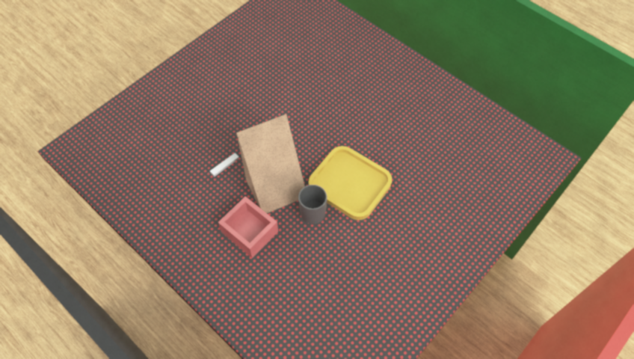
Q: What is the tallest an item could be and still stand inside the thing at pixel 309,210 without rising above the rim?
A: ~6 cm.
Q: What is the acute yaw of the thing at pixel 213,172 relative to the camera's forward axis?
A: ~47°.
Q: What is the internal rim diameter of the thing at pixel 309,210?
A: ~5 cm.
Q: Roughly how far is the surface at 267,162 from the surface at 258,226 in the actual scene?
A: ~13 cm.
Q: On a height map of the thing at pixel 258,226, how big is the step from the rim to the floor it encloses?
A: ~3 cm.
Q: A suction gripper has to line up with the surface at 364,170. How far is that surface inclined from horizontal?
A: ~0°.
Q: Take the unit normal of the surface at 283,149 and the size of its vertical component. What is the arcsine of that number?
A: ~27°.
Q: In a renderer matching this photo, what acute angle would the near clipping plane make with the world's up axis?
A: ~60°.
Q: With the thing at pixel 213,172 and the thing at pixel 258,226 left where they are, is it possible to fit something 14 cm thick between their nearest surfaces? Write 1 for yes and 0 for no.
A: 0
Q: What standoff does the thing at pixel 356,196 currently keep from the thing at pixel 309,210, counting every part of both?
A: ~1 cm.
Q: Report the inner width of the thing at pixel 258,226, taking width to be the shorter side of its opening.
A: ~6 cm.
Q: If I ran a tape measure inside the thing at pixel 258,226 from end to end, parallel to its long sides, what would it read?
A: ~7 cm.
